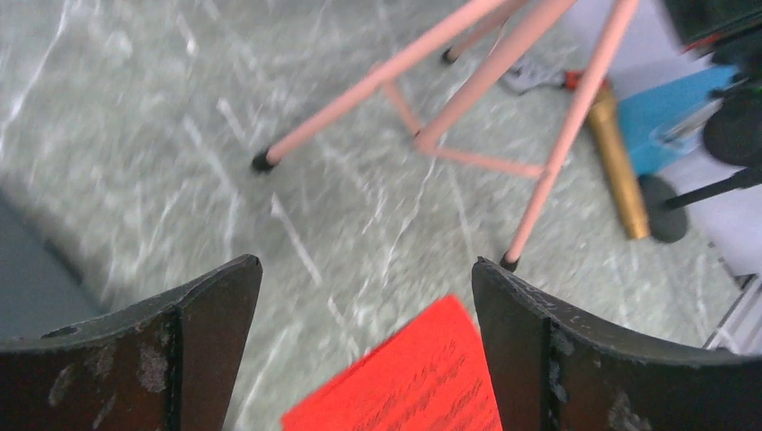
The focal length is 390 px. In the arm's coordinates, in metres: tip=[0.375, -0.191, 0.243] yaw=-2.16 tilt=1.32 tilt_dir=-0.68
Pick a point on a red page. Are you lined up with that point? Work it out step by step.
Red page: pixel (416, 388)
Going straight down, the gripper lands at: (280, 333)
Error right in the image ≈ 0.132 m
Error up in the image ≈ -0.043 m
Image right, in the arm's axes = (cos(yaw), sin(yaw)) = (cos(-2.16), sin(-2.16)) = (-0.556, -0.831)
Image up, in the arm's axes = (-sin(yaw), cos(yaw)) = (0.831, -0.556)
Move = error right · image right + error up · image up = 0.132 · (-0.556, -0.831) + (-0.043) · (0.831, -0.556) = (-0.109, -0.086) m
New position = tip + move = (0.375, -0.191) + (-0.109, -0.086) = (0.266, -0.277) m
Length of the move = √((-0.109)² + (-0.086)²) = 0.139 m
Lined up (within 0.02 m)? 0.139 ≥ 0.02, so no
